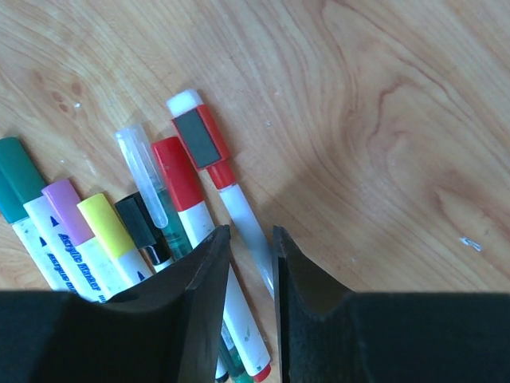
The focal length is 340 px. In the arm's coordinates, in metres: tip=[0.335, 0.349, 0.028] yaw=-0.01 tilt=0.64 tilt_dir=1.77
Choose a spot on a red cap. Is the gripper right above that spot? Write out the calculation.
Red cap: at (178, 171)
Where the gripper would land: (250, 233)
Offset right in the picture ≈ -0.028 m
Offset up in the picture ≈ 0.028 m
Picture right, in the arm's axes = (cos(yaw), sin(yaw)) = (cos(-0.01), sin(-0.01)) = (1.000, -0.010)
Picture up, in the arm's axes = (-sin(yaw), cos(yaw)) = (0.010, 1.000)
Move = offset right · picture right + offset up · picture up = -0.028 · (1.000, -0.010) + 0.028 · (0.010, 1.000) = (-0.028, 0.028) m
Goal = tip + move = (0.335, 0.349) + (-0.028, 0.028) = (0.307, 0.377) m
Distance to move = √((-0.028)² + 0.028²) = 0.040 m
Lined up (within 0.02 m)? 0.040 ≥ 0.02, so no
